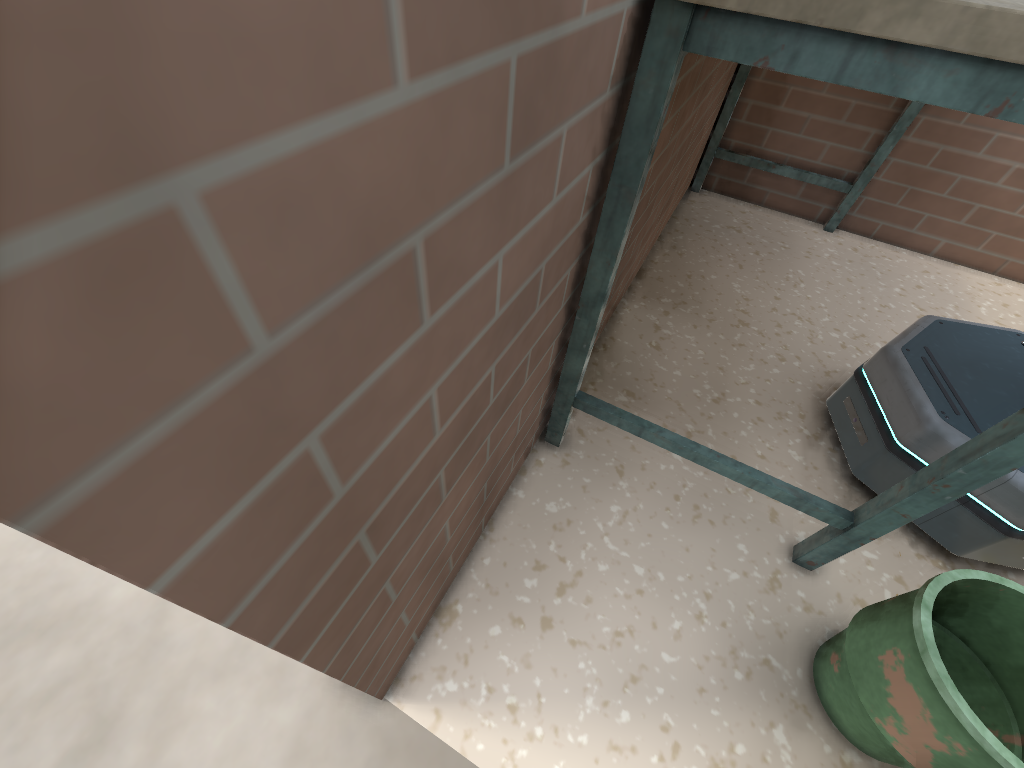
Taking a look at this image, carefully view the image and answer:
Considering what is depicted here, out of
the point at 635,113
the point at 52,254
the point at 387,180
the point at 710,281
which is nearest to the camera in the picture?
the point at 52,254

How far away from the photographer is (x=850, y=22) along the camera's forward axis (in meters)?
0.373

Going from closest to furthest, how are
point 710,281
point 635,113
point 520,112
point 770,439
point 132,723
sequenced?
point 520,112
point 635,113
point 132,723
point 770,439
point 710,281

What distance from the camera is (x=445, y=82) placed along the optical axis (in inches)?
9.03

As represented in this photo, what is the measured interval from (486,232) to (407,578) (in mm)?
440

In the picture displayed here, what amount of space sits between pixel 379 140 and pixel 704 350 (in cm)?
129.3

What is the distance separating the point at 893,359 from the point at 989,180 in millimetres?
1260

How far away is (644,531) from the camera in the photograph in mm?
934

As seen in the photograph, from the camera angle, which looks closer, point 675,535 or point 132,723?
point 132,723

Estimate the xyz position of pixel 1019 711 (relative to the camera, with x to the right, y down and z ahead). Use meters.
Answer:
(0.763, 0.492, 0.643)

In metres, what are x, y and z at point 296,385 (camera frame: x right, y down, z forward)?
(-0.112, 0.001, 0.223)

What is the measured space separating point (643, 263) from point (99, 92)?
5.396 feet

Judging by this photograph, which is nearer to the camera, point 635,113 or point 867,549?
point 635,113

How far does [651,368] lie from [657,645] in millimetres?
714

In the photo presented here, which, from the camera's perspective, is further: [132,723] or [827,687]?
[827,687]

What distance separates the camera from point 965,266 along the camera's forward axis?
1.763 m

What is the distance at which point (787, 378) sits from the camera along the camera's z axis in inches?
49.96

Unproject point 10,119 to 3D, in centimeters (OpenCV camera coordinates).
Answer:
(-11.8, -6.2, 10.1)

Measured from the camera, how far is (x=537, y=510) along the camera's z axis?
37.24 inches

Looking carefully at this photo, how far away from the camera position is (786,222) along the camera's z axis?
74.40 inches

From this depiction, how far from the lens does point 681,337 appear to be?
134.9 cm

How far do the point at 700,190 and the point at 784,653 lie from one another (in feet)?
6.283

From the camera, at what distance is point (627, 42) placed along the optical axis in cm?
45.7
